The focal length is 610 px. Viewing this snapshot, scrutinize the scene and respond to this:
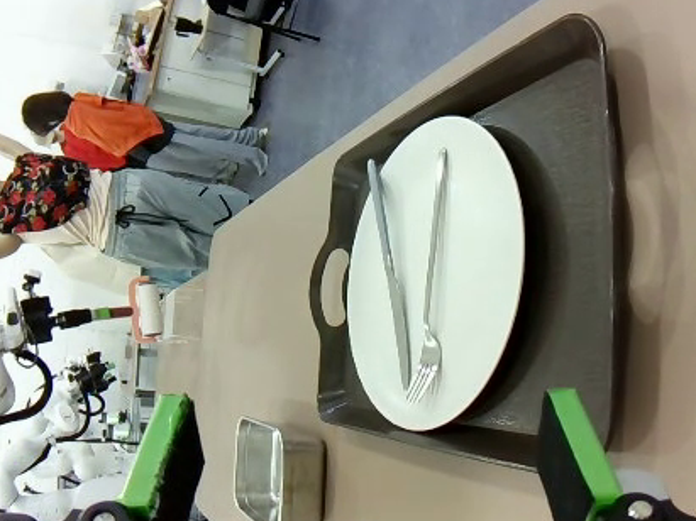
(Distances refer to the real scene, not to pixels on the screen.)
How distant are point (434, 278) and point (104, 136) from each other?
154.09 inches

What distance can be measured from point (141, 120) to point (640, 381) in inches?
159.22

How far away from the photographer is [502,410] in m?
0.424

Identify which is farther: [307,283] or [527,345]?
[307,283]

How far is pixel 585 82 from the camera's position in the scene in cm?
39.0

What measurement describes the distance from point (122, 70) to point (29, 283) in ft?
12.600

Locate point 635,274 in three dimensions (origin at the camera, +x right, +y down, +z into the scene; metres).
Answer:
(0.169, 0.009, 0.334)

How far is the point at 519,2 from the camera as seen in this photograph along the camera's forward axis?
180.6 centimetres

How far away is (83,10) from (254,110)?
165.1cm

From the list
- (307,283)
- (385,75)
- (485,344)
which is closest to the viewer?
(485,344)

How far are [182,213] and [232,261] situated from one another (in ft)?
2.861

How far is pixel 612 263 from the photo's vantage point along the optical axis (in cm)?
32.6

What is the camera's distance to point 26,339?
42.01 inches

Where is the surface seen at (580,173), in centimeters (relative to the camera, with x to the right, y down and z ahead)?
(15.4, -5.8, 38.6)

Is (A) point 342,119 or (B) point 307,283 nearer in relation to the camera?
(B) point 307,283

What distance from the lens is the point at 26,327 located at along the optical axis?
106.5 cm

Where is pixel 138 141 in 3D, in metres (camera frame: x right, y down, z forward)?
(-1.439, -0.804, 3.983)

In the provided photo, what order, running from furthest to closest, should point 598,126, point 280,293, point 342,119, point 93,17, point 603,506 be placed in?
point 93,17 → point 342,119 → point 280,293 → point 598,126 → point 603,506

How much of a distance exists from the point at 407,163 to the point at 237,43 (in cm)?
405.9

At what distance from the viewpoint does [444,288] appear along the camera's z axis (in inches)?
19.07

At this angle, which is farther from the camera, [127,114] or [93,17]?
[93,17]

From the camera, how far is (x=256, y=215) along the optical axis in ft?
3.418

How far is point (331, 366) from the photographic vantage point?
0.647 m
